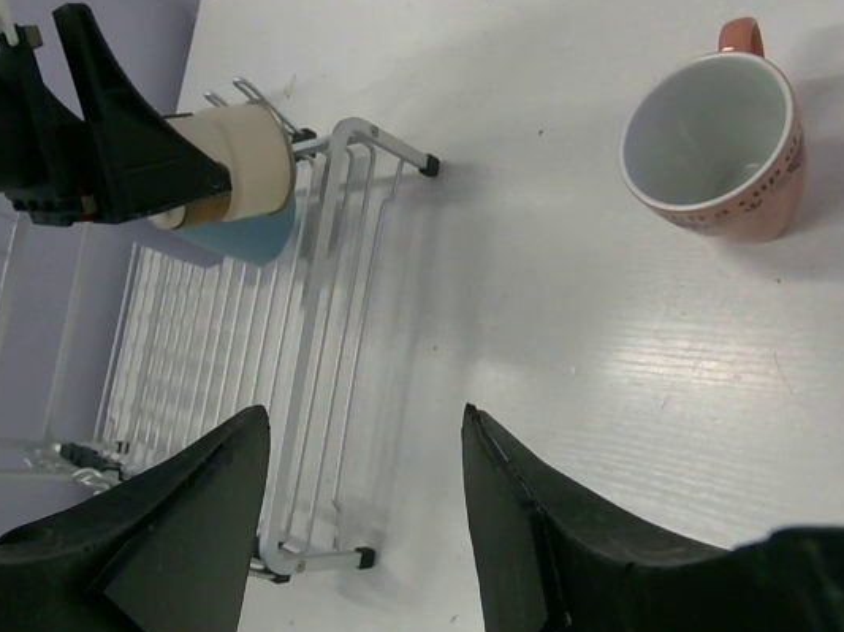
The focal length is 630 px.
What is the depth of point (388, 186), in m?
0.504
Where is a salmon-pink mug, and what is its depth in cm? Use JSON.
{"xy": [711, 154], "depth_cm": 30.6}
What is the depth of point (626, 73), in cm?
37.9
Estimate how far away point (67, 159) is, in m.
0.308
